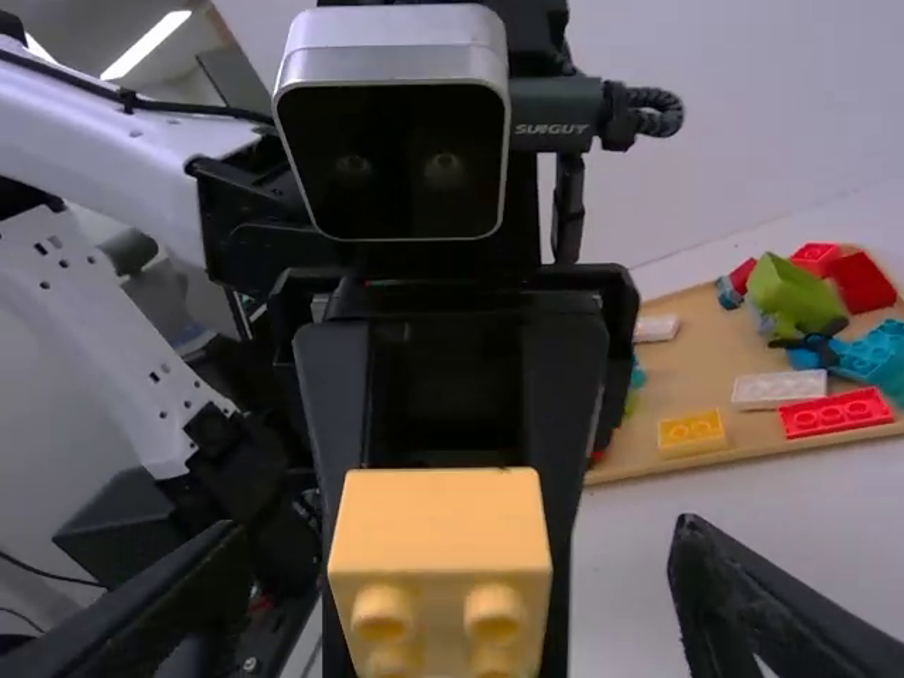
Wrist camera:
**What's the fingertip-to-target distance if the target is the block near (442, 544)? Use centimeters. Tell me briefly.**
Measured at the fingertips, my distance to the block near (442, 544) is 1.5cm.

